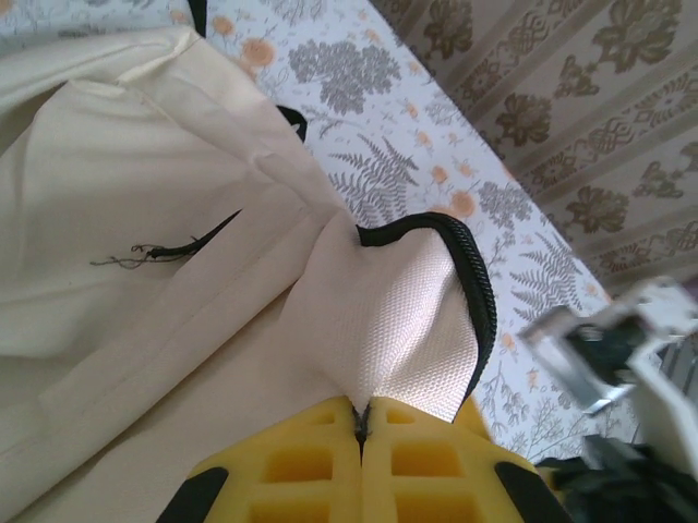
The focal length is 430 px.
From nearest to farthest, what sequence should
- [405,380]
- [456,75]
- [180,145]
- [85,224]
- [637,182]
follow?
[405,380], [85,224], [180,145], [637,182], [456,75]

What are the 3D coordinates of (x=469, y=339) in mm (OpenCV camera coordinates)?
(30, 20, 108)

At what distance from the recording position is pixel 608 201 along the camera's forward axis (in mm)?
491

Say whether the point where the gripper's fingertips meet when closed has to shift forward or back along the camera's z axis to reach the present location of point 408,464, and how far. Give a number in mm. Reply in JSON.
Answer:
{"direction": "back", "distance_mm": 22}

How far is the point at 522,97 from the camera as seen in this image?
0.488 meters

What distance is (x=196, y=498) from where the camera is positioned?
2.22 inches

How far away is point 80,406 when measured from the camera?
214mm

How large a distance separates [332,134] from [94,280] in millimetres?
239

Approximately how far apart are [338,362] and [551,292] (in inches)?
16.50

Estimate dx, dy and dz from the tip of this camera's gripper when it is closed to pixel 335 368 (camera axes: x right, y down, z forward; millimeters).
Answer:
(-6, -9, 8)

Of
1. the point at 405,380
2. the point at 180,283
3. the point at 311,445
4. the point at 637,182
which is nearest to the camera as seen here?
the point at 311,445

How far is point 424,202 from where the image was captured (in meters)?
0.424

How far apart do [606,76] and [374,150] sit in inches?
9.64

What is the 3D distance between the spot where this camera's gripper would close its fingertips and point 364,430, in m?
0.020

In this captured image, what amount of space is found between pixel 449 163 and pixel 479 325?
37.5cm

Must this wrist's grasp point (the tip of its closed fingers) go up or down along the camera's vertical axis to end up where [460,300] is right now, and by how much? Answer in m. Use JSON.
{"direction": "up", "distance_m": 0.024}

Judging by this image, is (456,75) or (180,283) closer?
(180,283)

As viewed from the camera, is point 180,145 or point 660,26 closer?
point 180,145

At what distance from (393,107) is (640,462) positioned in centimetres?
37.9

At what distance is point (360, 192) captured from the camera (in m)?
0.394

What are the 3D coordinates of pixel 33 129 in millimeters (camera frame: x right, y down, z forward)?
(-196, -82, 258)

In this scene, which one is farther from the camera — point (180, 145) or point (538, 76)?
point (538, 76)

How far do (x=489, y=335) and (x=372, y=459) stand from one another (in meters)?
0.054

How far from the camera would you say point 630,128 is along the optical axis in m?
0.432

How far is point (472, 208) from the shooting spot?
449 millimetres

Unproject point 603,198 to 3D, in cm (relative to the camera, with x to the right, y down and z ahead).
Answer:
(29.4, -7.4, 49.3)

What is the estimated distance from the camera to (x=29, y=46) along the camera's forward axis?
31.0 cm
